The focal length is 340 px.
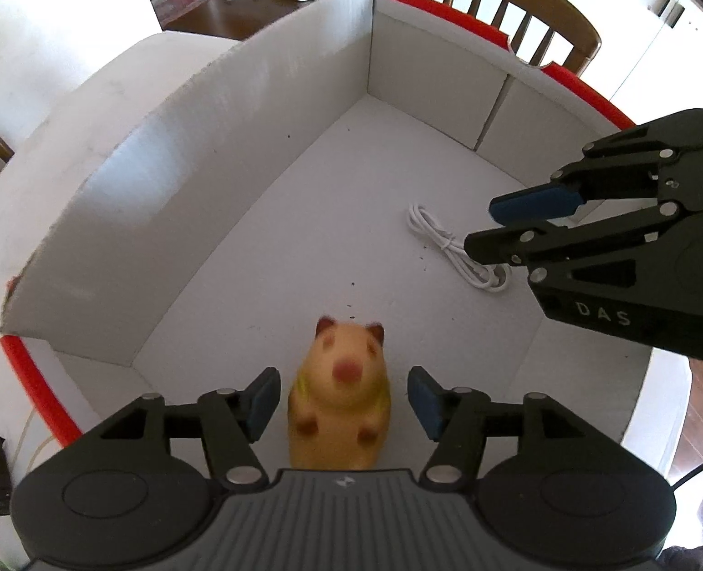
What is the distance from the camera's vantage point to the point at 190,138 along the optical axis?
5.35 inches

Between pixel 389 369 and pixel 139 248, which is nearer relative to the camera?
pixel 139 248

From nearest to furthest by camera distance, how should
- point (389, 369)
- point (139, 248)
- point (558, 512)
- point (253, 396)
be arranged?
point (558, 512)
point (253, 396)
point (139, 248)
point (389, 369)

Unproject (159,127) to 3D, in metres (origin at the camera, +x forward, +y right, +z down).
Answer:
(0.117, -0.081, -0.068)

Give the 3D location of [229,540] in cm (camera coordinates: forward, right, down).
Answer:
(4.1, -2.0, 4.1)

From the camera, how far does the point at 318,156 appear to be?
0.235 metres

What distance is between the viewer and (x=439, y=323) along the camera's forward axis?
0.674 feet

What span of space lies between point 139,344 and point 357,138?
0.692 ft

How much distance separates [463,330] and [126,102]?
0.366m

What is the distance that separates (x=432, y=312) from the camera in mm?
207

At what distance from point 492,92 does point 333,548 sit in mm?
245

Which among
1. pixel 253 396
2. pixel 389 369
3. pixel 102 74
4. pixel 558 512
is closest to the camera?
pixel 558 512

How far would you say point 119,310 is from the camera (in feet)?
0.497

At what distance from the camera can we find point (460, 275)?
215 millimetres

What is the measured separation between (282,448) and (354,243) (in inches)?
5.23

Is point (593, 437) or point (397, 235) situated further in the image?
point (397, 235)

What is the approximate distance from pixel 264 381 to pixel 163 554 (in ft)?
0.270

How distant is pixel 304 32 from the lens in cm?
14.8

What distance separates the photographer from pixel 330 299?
0.206 metres

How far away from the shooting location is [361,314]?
204 mm

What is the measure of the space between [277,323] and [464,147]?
19.4 cm

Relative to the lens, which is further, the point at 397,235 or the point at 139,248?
the point at 397,235

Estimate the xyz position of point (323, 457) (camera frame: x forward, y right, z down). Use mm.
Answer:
(131, -12, 72)
